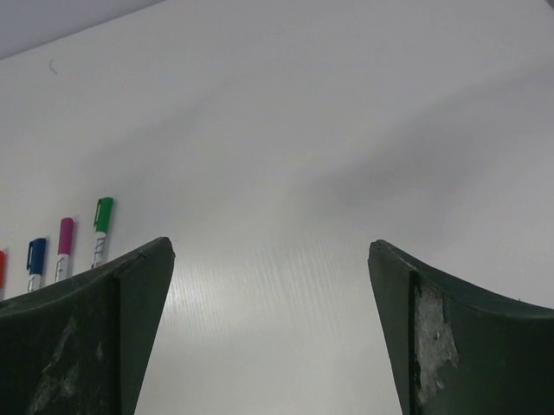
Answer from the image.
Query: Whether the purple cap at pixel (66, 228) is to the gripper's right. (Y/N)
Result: N
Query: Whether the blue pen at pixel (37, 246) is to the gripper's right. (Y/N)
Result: N
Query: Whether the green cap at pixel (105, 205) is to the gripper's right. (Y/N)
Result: N
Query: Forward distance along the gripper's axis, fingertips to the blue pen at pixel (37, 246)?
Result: The blue pen at pixel (37, 246) lies ahead of the gripper tips, along the gripper axis, by 11.6 cm.
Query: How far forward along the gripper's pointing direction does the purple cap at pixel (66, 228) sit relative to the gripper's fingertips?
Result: Along the tool axis, the purple cap at pixel (66, 228) sits beyond the tool tip by 13.3 cm.
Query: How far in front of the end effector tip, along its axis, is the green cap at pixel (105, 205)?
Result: In the pointing direction, the distance still to close between the jaws and the green cap at pixel (105, 205) is 15.5 cm.
